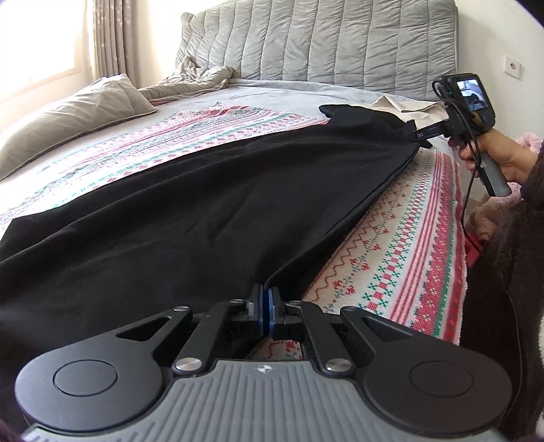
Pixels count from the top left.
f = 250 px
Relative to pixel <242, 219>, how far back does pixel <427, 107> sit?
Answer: approximately 49.9 centimetres
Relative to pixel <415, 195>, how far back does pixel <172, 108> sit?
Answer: approximately 52.5 centimetres
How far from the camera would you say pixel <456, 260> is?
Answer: approximately 18.0 centimetres
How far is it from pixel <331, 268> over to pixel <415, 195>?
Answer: approximately 17.9 centimetres
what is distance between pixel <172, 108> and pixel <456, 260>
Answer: approximately 93.0 centimetres
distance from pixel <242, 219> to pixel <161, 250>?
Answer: approximately 7.2 centimetres
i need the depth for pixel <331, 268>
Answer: approximately 17.8 centimetres
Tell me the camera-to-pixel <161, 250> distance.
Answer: approximately 18.1 centimetres
